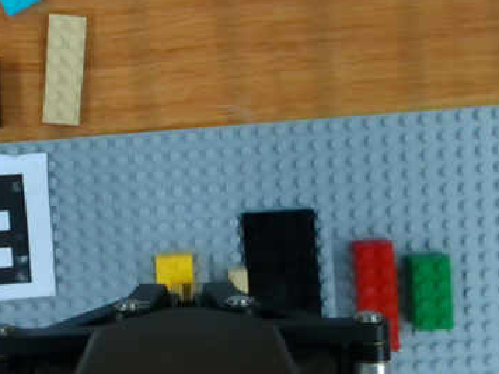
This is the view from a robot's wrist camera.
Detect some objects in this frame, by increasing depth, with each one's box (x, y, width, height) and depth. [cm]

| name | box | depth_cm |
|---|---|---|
| green lego brick | [406, 254, 48, 77] | 27.7 |
| red lego brick | [352, 240, 47, 110] | 27.8 |
| yellow lego brick | [43, 14, 44, 111] | 28.0 |
| yellow lego brick | [228, 266, 20, 28] | 28.3 |
| yellow lego brick | [156, 252, 39, 37] | 28.3 |
| black lego brick | [241, 209, 80, 106] | 28.3 |

